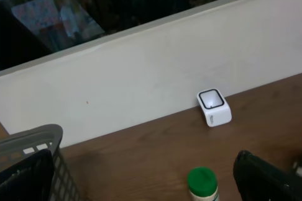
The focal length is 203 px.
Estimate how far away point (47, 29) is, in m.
0.692
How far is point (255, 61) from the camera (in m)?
0.780
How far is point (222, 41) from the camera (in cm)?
73.3
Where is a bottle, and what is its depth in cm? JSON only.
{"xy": [202, 184], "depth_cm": 44.3}
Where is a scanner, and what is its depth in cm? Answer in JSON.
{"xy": [214, 107], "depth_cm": 69.2}
